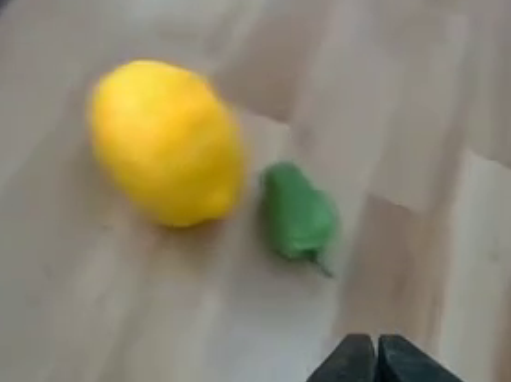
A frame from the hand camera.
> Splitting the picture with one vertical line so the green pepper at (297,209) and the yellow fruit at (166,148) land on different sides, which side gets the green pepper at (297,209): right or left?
Right.
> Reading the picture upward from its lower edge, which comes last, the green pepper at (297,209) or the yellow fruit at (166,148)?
The yellow fruit.
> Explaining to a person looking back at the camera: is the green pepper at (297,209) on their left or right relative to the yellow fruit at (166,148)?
Left.
